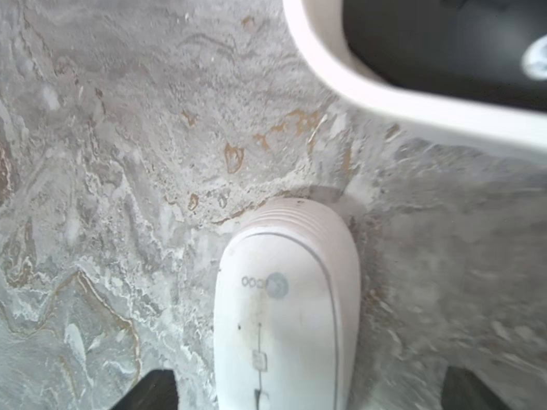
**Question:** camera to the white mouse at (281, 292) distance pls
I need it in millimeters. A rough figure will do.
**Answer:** 131

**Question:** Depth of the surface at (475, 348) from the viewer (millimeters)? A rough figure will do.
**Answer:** 119

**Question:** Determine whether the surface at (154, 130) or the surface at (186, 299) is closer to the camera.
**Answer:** surface at (186, 299)

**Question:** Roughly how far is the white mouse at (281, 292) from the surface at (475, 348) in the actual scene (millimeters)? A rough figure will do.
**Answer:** 73

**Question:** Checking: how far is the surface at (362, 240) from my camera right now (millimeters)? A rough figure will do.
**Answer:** 147

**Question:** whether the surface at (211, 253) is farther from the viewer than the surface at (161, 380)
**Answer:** yes

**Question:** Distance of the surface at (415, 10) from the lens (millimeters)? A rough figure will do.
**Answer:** 96

